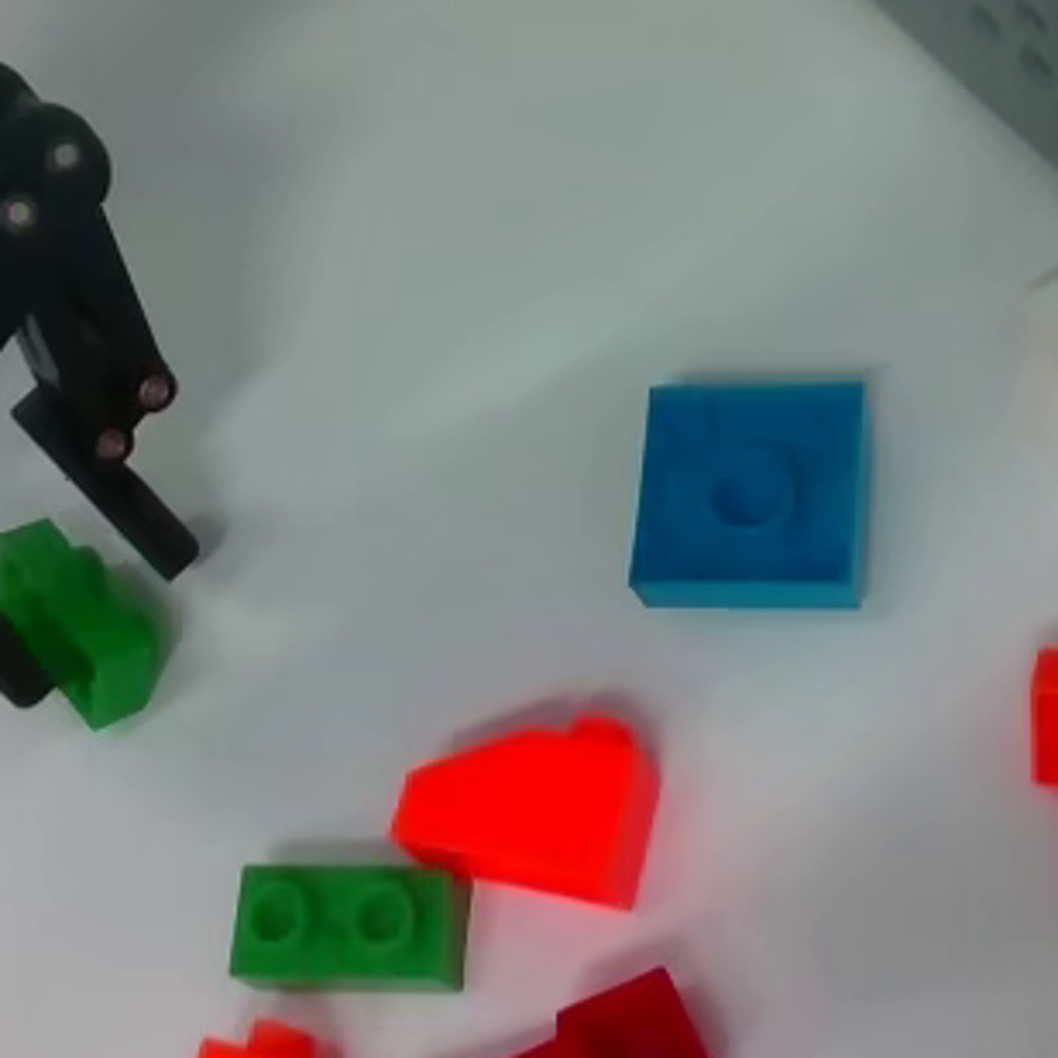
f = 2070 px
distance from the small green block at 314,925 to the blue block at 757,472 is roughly 8.9 centimeters
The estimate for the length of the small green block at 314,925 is 3.2 centimeters.
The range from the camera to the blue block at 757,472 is 29.9 centimeters.
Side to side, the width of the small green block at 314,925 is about 1.6 centimeters.
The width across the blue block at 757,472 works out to 3.3 centimeters.
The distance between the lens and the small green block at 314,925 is 28.9 centimeters.
